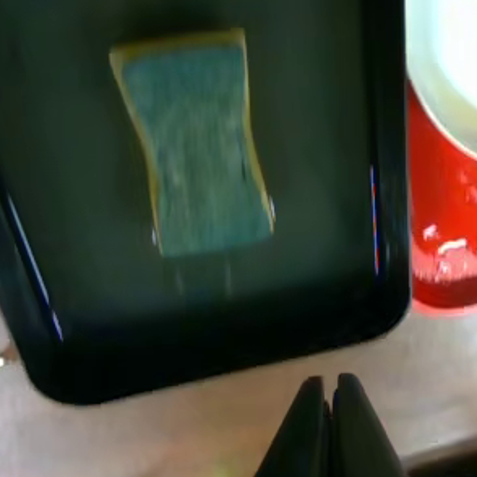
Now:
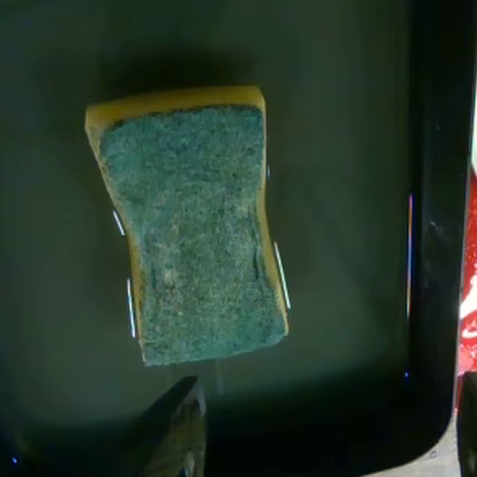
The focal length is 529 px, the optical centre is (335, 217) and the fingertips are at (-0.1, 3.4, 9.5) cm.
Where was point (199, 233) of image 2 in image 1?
[198, 145]
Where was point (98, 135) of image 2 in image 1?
[120, 68]
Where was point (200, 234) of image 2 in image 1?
[199, 146]
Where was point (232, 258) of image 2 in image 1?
[225, 165]
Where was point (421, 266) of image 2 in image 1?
[379, 178]
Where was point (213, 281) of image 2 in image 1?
[211, 184]
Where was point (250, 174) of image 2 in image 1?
[236, 98]
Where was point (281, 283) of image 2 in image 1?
[264, 186]
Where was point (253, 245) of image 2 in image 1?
[241, 155]
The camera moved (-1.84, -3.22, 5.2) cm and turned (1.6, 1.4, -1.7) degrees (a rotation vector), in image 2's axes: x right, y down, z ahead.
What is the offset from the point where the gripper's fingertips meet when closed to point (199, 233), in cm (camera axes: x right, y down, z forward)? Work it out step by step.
In image 1: (198, 145)
Lens distortion: small
Without the rotation = (198, 145) rotated by (-1.6, -1.4, 1.7) degrees = (187, 155)
Shift in y = 155 − 233 = -78 px
Pixels from centre = 155 − 217 = -62 px
Depth = (focal length × move down − pixels from centre × move ahead) / shift = (529 × (-3.22) − (-62) × 5.2) / (-78) = (-1703.38 − (-322.4)) / (-78) = -1380.98 / (-78) = 17.7 cm
Right of the camera = (x − centre x) × depth / focal length = (199 − 335) × 17.7 / 529 = -4.6 cm
Down from the camera = (y − centre y) × depth / focal length = (233 − 217) × 17.7 / 529 = 0.5 cm
From the fingertips = (right, down, depth) − fingertips = (-4.6, 0.5, 17.7) − (-0.1, 3.4, 9.5) = (-4.5, -2.9, 8.2) cm
Would closing now pinch that exact spot? no
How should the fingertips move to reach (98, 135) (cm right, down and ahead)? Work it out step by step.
In image 1: (120, 68)
Lens distortion: small
Without the rotation = (120, 68) rotated by (-1.6, -1.4, 1.7) degrees = (111, 76)
Shift in y = 76 − 135 = -59 px
Pixels from centre = 76 − 217 = -141 px
Depth = (focal length × move down − pixels from centre × move ahead) / shift = (529 × (-3.22) − (-141) × 5.2) / (-59) = (-1703.38 − (-733.2)) / (-59) = -970.18 / (-59) = 16.4 cm
Right of the camera = (x − centre x) × depth / focal length = (98 − 335) × 16.4 / 529 = -7.3 cm
Down from the camera = (y − centre y) × depth / focal length = (135 − 217) × 16.4 / 529 = -2.5 cm
From the fingertips = (right, down, depth) − fingertips = (-7.3, -2.5, 16.4) − (-0.1, 3.4, 9.5) = (-7.2, -5.9, 6.9) cm
Would closing now pinch that exact spot? no
